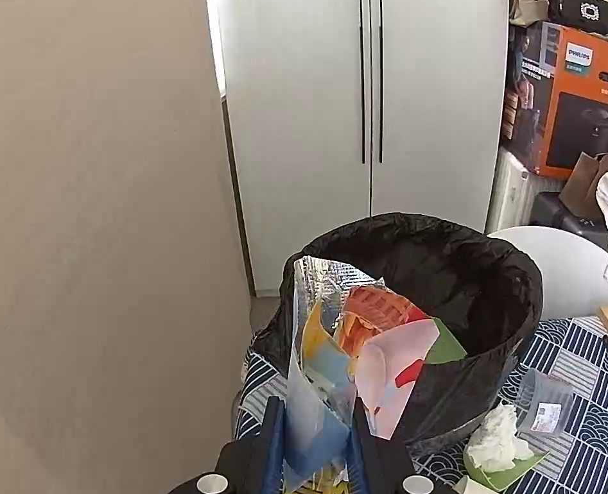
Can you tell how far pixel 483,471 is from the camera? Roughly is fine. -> Around 33 cm.
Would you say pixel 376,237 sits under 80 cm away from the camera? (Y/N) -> Y.
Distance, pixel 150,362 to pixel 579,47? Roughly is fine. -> Around 139 cm.
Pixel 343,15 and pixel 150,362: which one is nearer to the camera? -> Pixel 150,362.
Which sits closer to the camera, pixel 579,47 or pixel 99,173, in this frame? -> Pixel 99,173.
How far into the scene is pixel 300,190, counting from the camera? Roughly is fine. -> Around 149 cm.
